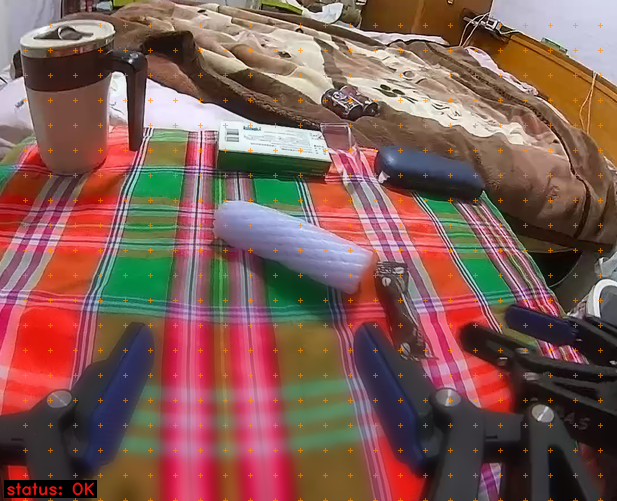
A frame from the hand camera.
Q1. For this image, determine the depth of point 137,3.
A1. Along the camera's viewing axis, point 137,3 is 113 cm out.

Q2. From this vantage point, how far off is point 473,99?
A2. From where the picture was taken, point 473,99 is about 112 cm away.

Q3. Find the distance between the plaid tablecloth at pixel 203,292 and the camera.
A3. The camera sees the plaid tablecloth at pixel 203,292 at a depth of 22 cm.

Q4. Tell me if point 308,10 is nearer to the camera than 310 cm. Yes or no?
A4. Yes.

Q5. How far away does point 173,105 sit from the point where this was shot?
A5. The distance from the camera to point 173,105 comes out to 55 cm.

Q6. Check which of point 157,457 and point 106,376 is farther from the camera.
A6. Of the two, point 157,457 and point 106,376, the farther is point 157,457.

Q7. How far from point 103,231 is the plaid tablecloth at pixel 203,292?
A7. The real-world distance between the plaid tablecloth at pixel 203,292 and point 103,231 is approximately 10 cm.

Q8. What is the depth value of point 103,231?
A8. The estimated depth of point 103,231 from the camera is 23 cm.

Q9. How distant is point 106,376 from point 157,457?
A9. The actual distance between point 157,457 and point 106,376 is close to 9 cm.

